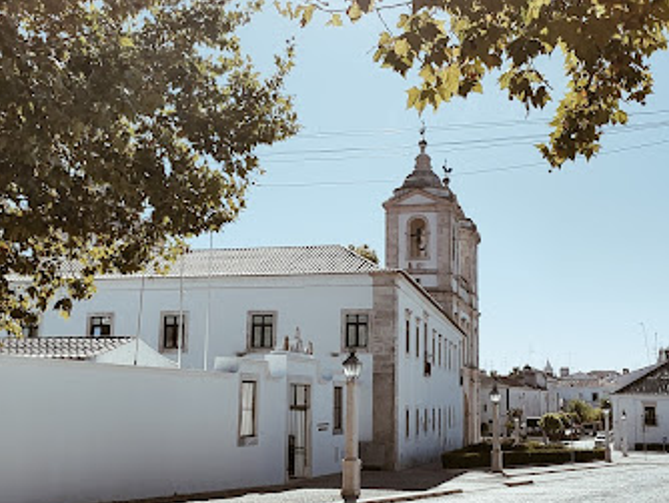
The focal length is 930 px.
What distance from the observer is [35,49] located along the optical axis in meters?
8.96

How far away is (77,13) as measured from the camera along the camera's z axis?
30.6 feet

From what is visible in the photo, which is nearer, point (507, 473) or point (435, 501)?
point (435, 501)

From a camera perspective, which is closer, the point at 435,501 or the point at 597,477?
the point at 435,501

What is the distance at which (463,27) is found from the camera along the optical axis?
5.70 meters

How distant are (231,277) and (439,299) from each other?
14.1 m

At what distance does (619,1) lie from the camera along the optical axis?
18.8 feet

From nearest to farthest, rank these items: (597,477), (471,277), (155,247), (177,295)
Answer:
1. (155,247)
2. (597,477)
3. (177,295)
4. (471,277)

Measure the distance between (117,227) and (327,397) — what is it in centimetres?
2048

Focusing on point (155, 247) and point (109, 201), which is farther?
point (155, 247)

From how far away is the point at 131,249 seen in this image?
11387 millimetres

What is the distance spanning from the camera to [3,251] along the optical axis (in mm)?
10698

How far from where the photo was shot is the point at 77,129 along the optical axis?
8298 mm

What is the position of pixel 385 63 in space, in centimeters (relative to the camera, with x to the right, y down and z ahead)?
(31, -116, 573)

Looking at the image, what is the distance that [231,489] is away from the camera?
22.8 meters

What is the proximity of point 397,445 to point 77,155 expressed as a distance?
1074 inches

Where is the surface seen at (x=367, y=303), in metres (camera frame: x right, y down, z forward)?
(1.26, 1.99, 35.60)

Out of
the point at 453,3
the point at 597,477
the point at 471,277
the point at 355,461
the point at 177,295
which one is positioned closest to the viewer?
the point at 453,3

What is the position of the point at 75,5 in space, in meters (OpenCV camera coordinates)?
(-2.60, -2.47, 9.36)

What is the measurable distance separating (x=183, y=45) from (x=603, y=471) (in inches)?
1133

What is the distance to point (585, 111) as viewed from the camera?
6.50 meters

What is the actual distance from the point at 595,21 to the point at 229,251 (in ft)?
120

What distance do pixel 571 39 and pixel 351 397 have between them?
52.5 ft
